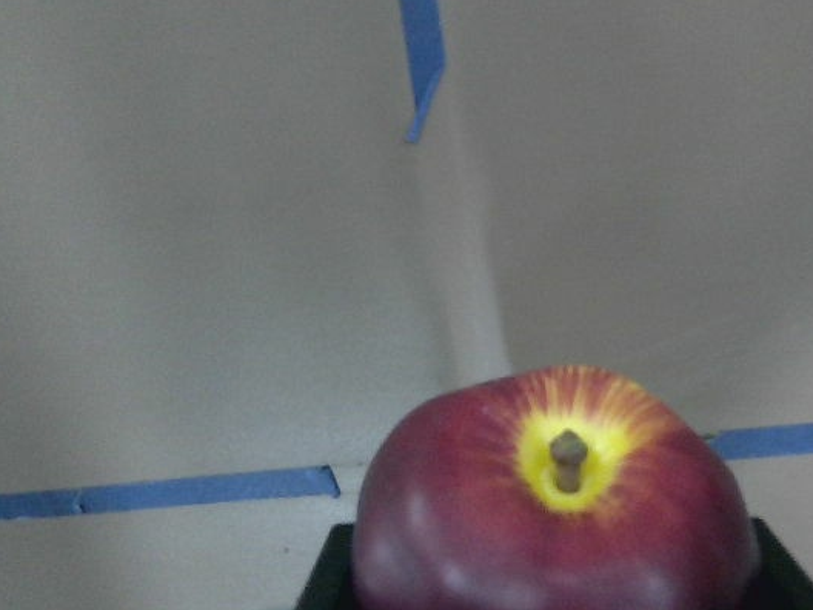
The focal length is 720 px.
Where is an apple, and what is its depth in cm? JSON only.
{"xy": [547, 518], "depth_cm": 11.8}
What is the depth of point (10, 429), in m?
0.231
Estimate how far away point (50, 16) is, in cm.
19.1
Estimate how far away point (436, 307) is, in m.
0.204
